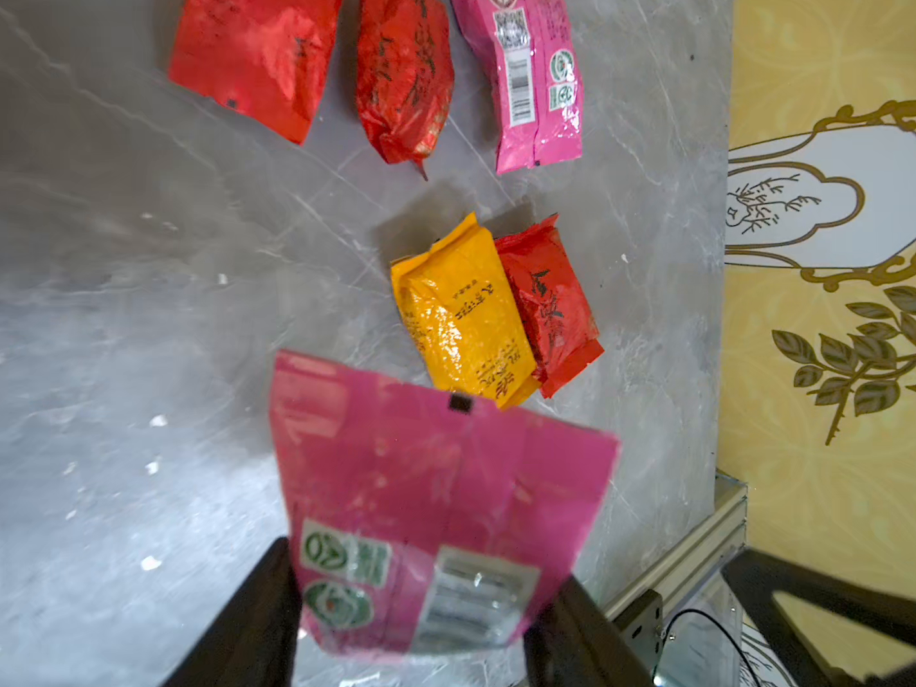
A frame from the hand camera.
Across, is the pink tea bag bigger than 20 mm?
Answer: yes
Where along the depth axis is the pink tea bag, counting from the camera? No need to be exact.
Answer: 67 mm
